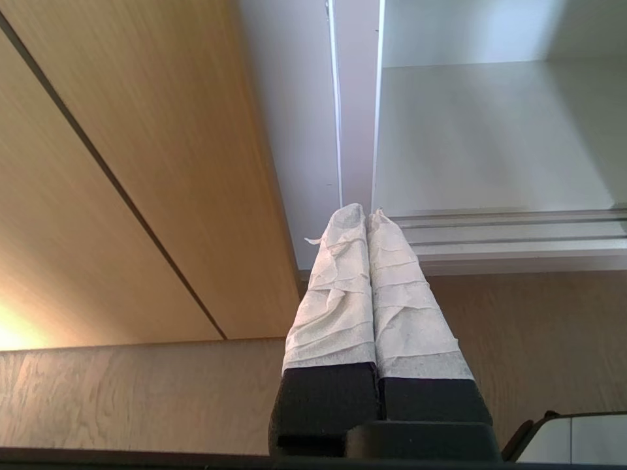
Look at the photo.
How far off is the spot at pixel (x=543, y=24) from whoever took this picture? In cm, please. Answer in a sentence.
The camera sees the spot at pixel (x=543, y=24) at a depth of 107.3 centimetres.
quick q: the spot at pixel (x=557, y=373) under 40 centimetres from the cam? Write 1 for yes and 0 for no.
0
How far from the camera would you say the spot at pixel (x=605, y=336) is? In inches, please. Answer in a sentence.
The range from the camera to the spot at pixel (x=605, y=336) is 31.2 inches.
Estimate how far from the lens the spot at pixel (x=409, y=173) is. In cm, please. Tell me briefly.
The spot at pixel (x=409, y=173) sits 94.8 centimetres from the camera.
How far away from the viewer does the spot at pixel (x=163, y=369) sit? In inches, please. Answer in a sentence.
The range from the camera to the spot at pixel (x=163, y=369) is 32.2 inches.
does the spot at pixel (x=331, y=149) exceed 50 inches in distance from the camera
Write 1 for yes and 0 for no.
0
